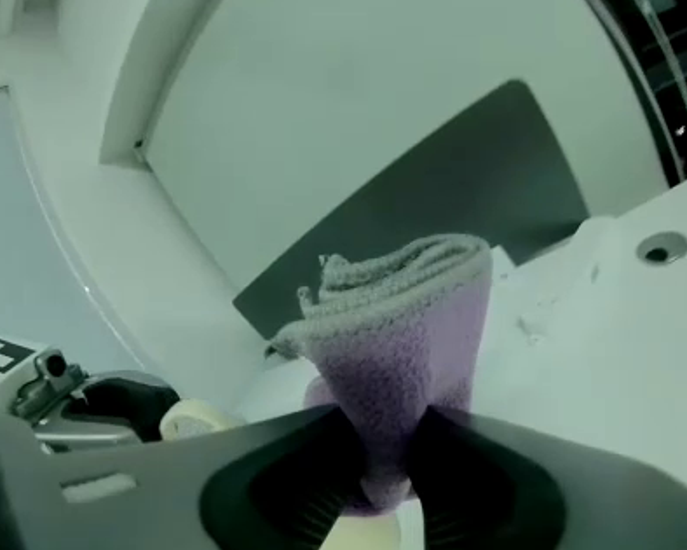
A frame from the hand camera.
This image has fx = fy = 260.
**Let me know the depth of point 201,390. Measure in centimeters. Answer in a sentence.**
Point 201,390 lies at roughly 81.9 cm from the camera.

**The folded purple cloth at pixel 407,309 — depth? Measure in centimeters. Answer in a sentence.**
Relative to the camera, the folded purple cloth at pixel 407,309 sits at a depth of 8.0 cm.

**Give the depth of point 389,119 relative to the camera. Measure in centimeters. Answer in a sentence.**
The depth of point 389,119 is 52.8 cm.

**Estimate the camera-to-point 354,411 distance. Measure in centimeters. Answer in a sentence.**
Relative to the camera, point 354,411 sits at a depth of 8.8 cm.

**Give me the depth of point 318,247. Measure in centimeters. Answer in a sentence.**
Point 318,247 has a depth from the camera of 52.1 cm.

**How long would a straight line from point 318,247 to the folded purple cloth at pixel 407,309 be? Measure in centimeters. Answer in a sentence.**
Taking depth into account, point 318,247 and the folded purple cloth at pixel 407,309 are 45.1 cm apart.

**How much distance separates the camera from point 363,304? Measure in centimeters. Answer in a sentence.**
The camera is separated from point 363,304 by 8.7 cm.

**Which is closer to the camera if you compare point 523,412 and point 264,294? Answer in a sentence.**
Between point 523,412 and point 264,294, the one more in the foreground is point 523,412.

